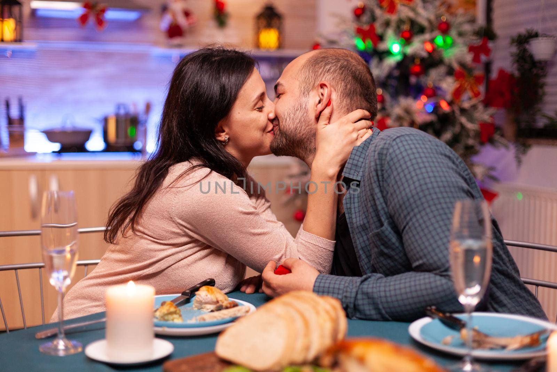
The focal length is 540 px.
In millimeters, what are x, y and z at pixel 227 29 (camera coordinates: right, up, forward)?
(-375, 1146, 3953)

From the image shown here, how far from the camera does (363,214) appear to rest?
1.26 meters

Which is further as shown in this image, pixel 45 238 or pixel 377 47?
pixel 377 47

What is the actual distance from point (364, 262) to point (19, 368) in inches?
30.2

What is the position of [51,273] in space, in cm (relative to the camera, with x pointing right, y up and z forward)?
(-37, -14, 87)

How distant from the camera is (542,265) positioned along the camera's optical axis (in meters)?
2.89

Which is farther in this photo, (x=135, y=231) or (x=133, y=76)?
(x=133, y=76)

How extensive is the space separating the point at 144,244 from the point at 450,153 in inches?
32.2

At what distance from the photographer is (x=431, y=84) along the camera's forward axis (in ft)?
10.4

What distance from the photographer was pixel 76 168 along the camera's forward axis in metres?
3.09

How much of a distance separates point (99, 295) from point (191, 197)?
420 mm

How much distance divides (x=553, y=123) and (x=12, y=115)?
3.44m

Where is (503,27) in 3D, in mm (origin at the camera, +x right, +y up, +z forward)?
(1540, 1086, 3680)

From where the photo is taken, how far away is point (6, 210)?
117 inches

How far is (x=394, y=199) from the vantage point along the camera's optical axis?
1.10m

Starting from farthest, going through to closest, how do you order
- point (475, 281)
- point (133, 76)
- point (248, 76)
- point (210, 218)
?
point (133, 76)
point (248, 76)
point (210, 218)
point (475, 281)

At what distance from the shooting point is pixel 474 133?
126 inches

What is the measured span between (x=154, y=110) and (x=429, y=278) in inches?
127

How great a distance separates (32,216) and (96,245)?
0.39m

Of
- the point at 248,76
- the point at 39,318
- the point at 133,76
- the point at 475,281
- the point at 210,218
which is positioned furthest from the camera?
the point at 133,76

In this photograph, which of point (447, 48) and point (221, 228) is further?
point (447, 48)

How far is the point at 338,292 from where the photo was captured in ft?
3.61

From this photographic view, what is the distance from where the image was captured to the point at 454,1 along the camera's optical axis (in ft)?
13.5
